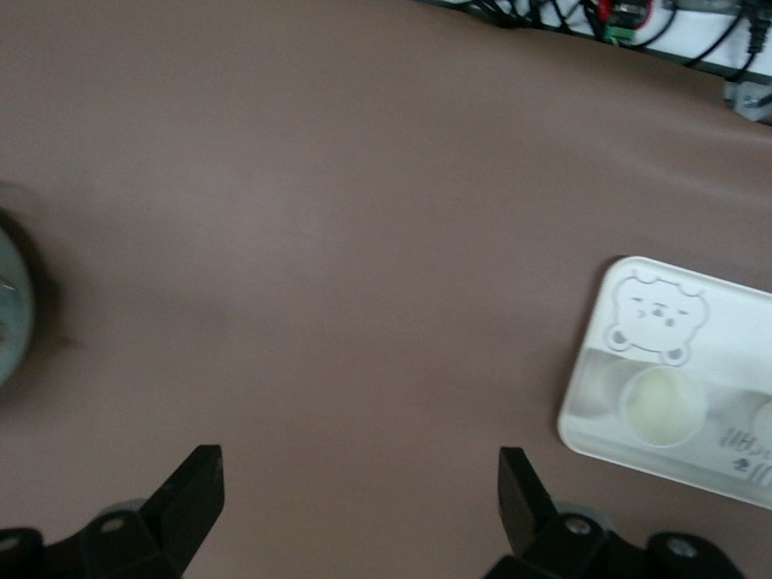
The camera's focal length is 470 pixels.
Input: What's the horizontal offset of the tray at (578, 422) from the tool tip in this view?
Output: 21 centimetres to the right, more or less.
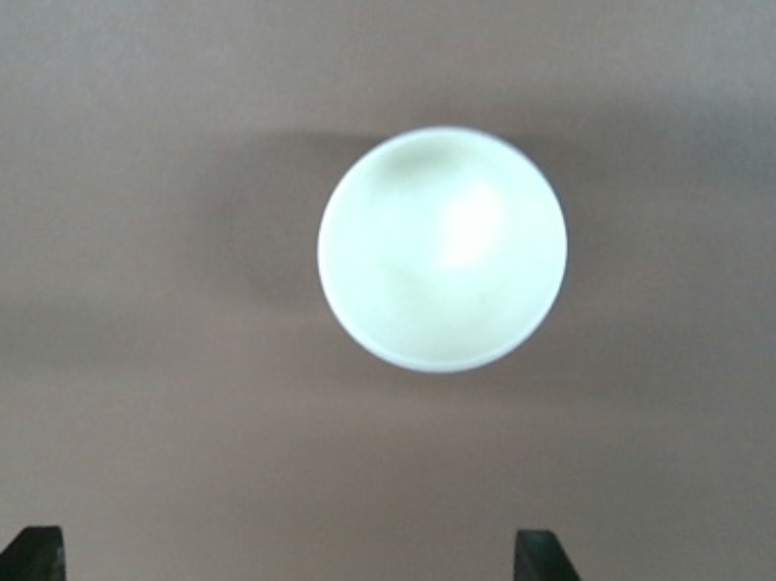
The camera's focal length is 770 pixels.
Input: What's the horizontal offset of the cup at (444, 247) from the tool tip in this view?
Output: 5 centimetres to the right, more or less.
